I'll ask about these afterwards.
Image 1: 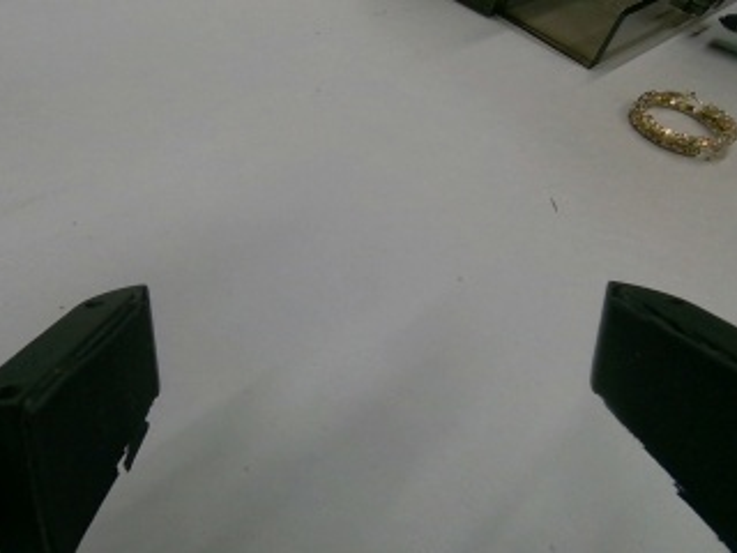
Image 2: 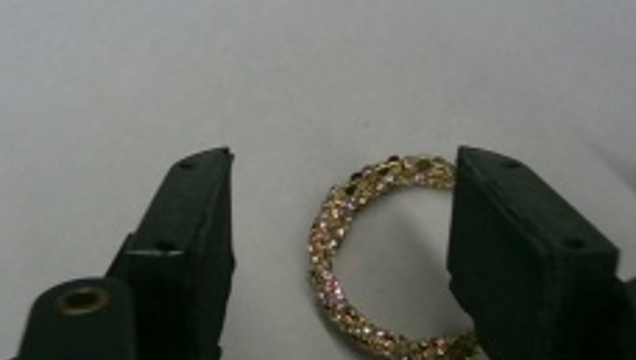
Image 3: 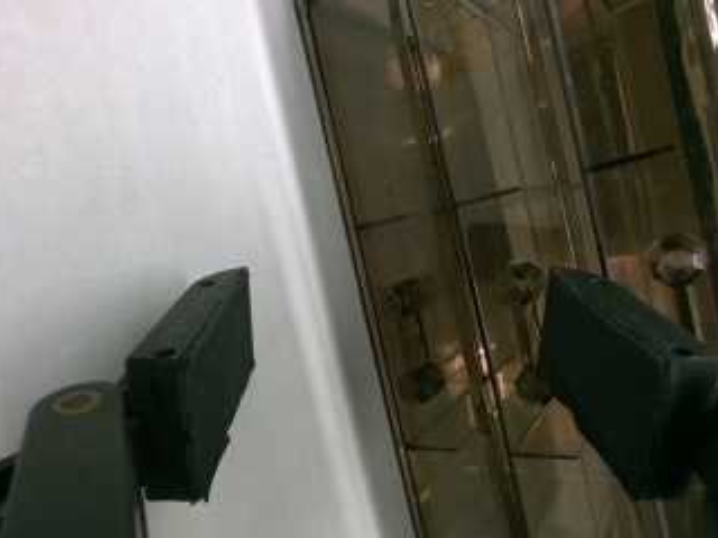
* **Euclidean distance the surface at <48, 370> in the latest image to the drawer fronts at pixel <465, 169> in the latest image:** 0.104 meters
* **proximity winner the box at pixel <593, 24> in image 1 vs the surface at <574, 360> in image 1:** The surface at <574, 360> in image 1
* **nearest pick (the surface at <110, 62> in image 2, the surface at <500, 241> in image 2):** The surface at <500, 241> in image 2
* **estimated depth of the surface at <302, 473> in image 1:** 0.117 meters
